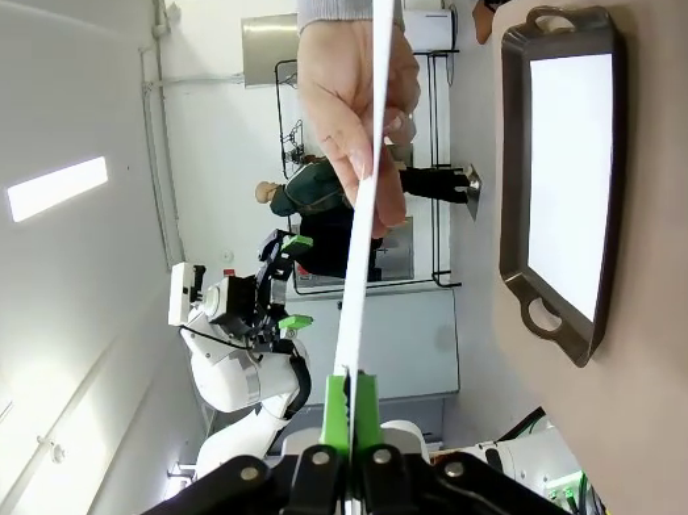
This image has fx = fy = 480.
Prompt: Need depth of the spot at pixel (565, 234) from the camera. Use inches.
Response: 21.7

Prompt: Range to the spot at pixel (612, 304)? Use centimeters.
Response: 45.9

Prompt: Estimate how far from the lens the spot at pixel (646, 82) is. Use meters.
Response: 0.352

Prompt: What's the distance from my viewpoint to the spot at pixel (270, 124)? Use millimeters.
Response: 4171

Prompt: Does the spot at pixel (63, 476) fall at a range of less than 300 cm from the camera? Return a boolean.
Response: true

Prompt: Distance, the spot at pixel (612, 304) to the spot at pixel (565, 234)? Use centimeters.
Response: 12.2

